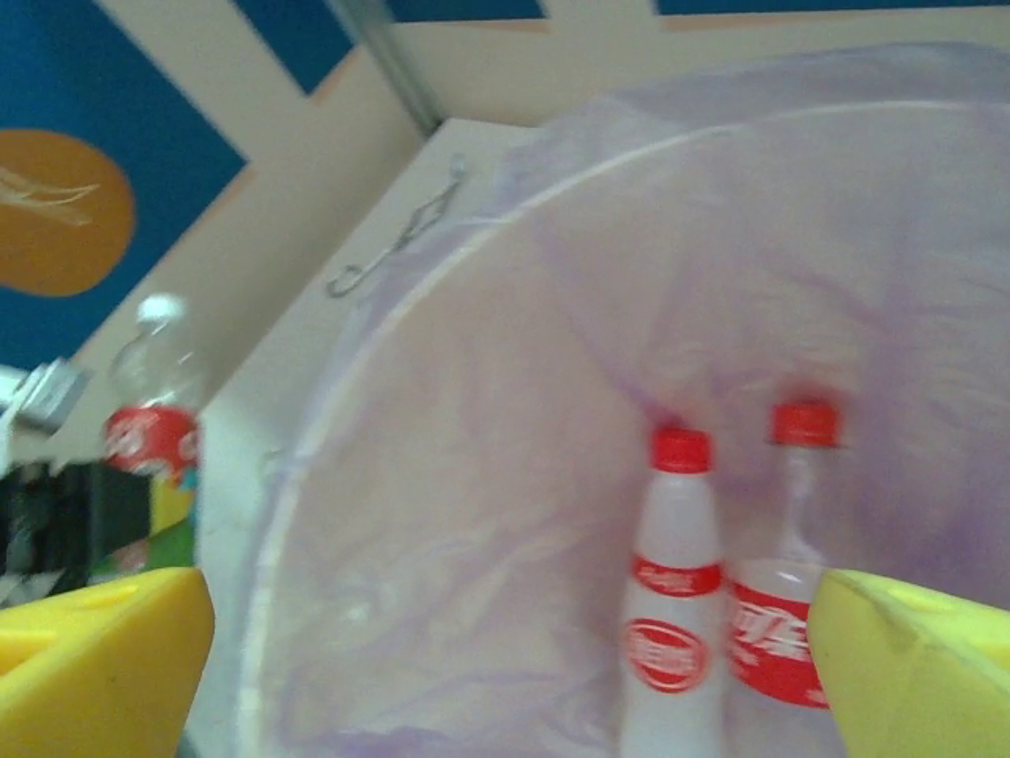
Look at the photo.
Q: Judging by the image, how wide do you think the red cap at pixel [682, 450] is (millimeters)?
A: 28 mm
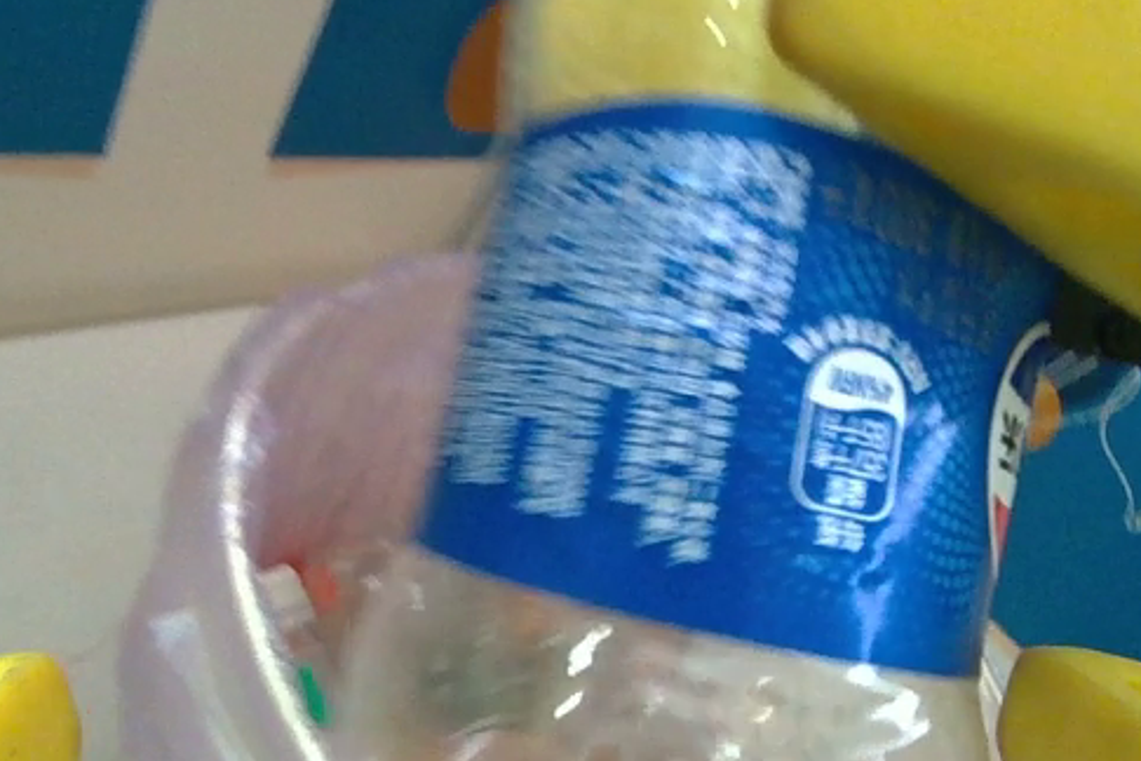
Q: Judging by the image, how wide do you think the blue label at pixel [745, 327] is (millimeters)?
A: 45 mm
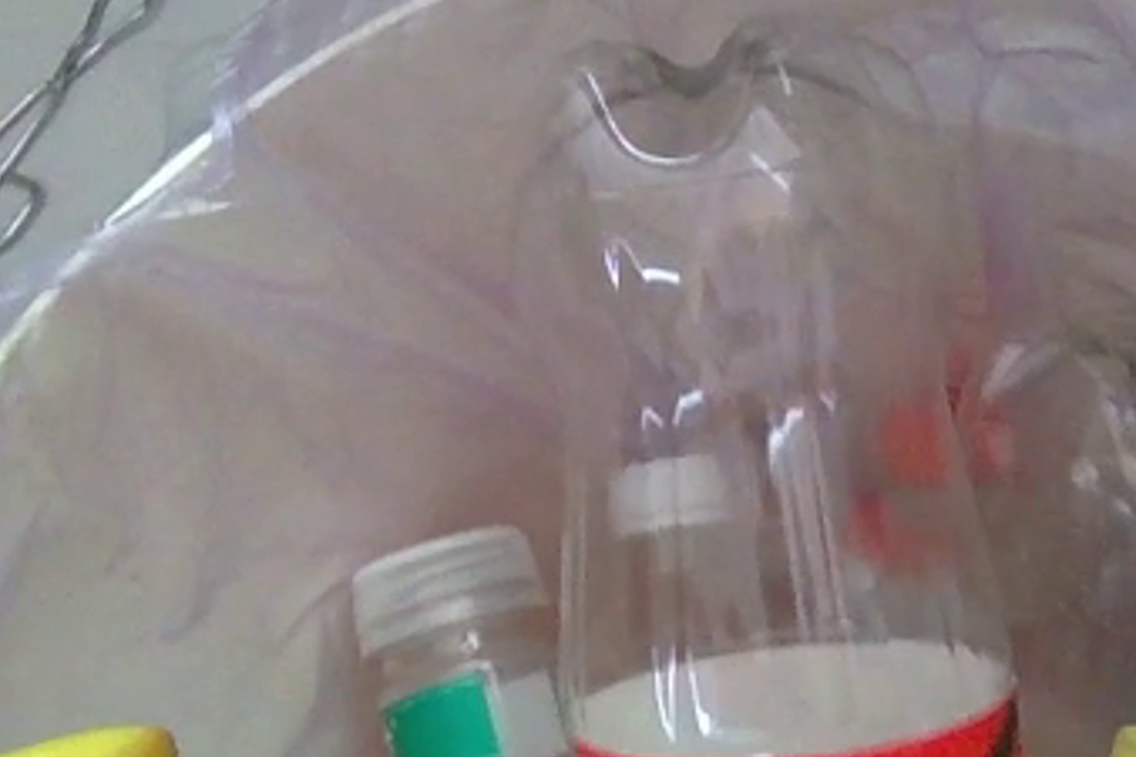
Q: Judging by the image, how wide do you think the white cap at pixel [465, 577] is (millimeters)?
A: 18 mm
